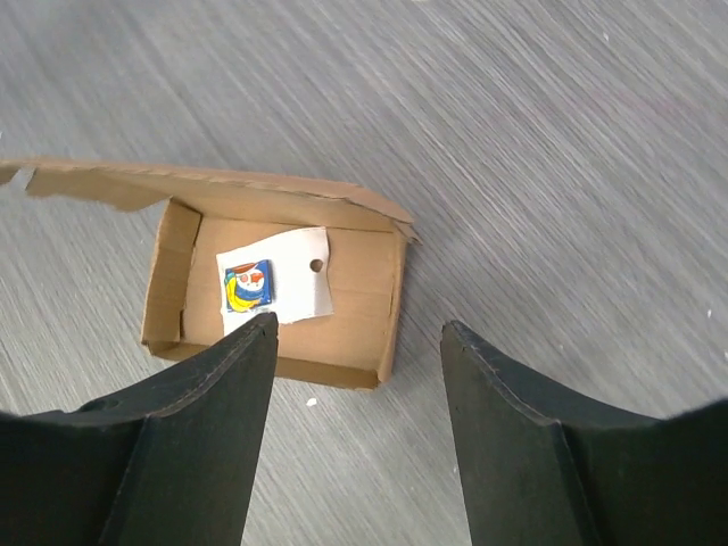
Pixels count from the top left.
Query: If the camera stays put, does the cardboard at x=221, y=211 need to go right or left to end up horizontally centred?
Result: right
Query: Based on the image, should the gripper go right or left to steer clear of the small white packet at x=276, y=273?
Result: right
